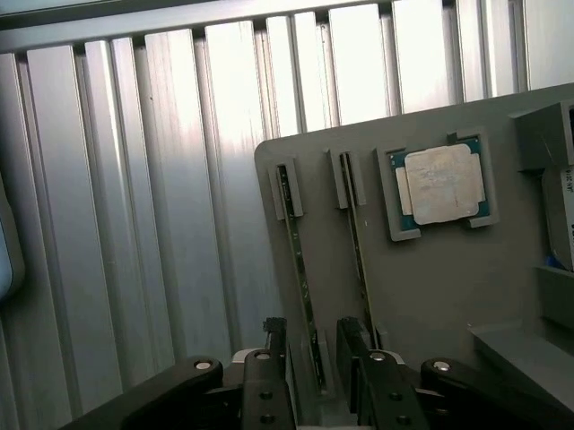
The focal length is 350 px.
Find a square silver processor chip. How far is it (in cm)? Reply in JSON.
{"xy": [441, 187], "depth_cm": 20.6}
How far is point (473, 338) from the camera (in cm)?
22.4
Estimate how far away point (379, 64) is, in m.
0.225
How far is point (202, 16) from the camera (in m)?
0.227
